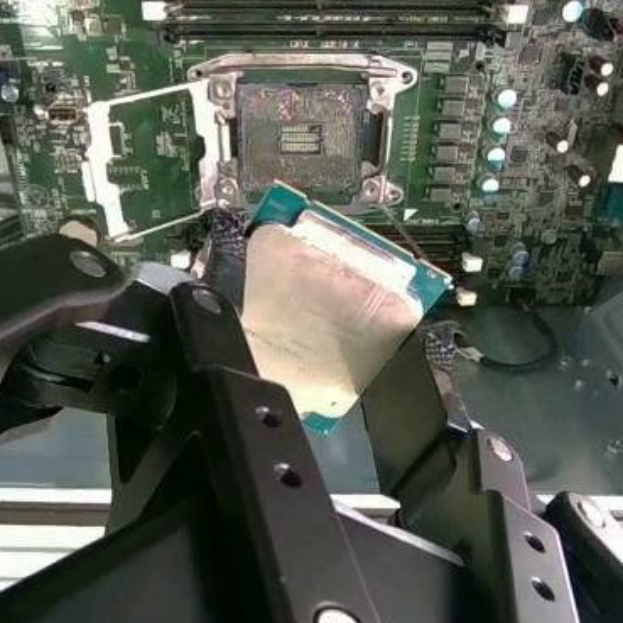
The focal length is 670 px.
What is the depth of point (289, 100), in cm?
30.4
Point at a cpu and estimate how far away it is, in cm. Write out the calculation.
Position in the image: (341, 291)
Edge pixels: (249, 237), (391, 359)
Size in pixels = √((391 - 249)² + (359 - 237)²) = 187 px
Real size ≈ 4.1 cm
Distance from the camera = focal length × real size / size in pixels = 670 × 4.1 / 187 = 14.7 cm
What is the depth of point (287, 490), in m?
0.075
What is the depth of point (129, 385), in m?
0.111
